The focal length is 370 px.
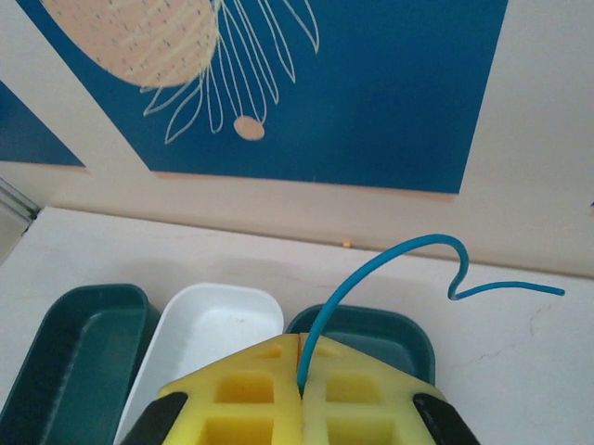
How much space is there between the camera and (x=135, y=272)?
59.4 centimetres

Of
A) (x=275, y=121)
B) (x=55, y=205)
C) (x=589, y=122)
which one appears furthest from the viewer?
(x=55, y=205)

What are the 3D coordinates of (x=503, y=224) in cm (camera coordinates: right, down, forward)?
(24.3, 0.3, 42.3)

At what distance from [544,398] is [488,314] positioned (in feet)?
0.326

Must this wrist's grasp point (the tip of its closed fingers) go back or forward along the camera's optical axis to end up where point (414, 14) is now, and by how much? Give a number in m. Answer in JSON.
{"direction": "forward", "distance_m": 0.162}

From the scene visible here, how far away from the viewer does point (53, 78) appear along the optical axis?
41.4 centimetres

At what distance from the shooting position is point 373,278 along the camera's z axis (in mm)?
504

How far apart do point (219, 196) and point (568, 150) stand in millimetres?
417

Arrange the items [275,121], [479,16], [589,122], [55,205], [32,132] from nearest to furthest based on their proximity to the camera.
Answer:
[479,16] → [589,122] → [275,121] → [32,132] → [55,205]

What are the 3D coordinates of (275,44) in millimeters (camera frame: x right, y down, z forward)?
(-17, -151, 306)

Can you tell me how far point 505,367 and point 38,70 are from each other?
62.9 cm

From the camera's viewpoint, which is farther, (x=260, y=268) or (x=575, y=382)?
(x=260, y=268)

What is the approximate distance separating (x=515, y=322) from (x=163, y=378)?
1.447 ft

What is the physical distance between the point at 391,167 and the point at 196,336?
34.4 cm

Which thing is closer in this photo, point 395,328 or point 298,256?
point 395,328

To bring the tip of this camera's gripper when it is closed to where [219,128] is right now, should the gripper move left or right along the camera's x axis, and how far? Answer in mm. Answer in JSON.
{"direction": "left", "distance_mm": 87}

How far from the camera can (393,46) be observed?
280 mm

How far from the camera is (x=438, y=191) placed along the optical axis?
404 millimetres

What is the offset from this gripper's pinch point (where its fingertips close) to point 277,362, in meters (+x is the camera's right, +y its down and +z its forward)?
(-0.005, -0.005, -0.019)

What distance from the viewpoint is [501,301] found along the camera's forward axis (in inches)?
17.76

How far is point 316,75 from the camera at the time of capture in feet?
1.052

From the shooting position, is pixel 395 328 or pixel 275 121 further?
pixel 395 328

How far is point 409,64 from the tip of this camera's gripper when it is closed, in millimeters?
268

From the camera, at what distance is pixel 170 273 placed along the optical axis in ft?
1.900

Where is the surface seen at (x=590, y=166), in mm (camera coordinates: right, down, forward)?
(265, -50, 323)

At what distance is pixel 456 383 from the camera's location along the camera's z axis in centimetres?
41.4

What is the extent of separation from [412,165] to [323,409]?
0.355 metres
